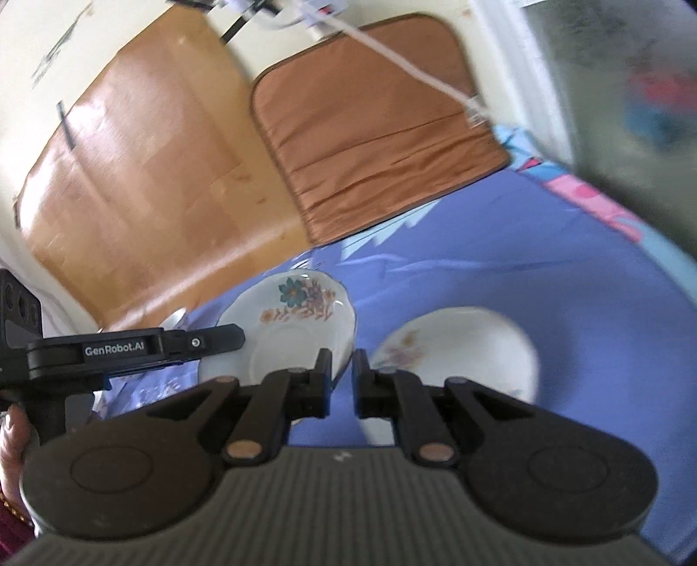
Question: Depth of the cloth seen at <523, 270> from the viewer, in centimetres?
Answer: 24.9 cm or so.

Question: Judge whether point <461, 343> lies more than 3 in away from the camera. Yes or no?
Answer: yes

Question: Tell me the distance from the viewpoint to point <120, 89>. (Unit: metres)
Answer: 0.445 m.

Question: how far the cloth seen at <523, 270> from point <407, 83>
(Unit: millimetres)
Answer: Somewhere around 378 mm.

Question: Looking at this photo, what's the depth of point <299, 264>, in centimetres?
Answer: Its depth is about 52.1 cm.

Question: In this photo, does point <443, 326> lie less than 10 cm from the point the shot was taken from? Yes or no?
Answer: no

